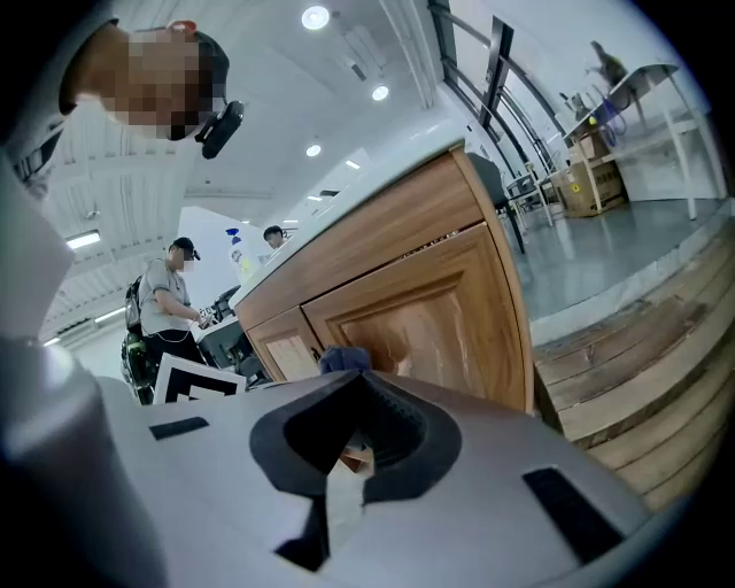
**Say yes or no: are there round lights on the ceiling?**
Yes, there are round lights on the ceiling.

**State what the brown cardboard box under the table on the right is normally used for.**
It is normally used for storing or shipping things.

**Checking: how far is the wooden cabinet seen at <379, 247> from my camera right now, in centimeters? A rough figure will do. Spell it out.**
nineteen centimetres

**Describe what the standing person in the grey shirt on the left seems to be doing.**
They seem to be working with something in their hands at a table or counter.

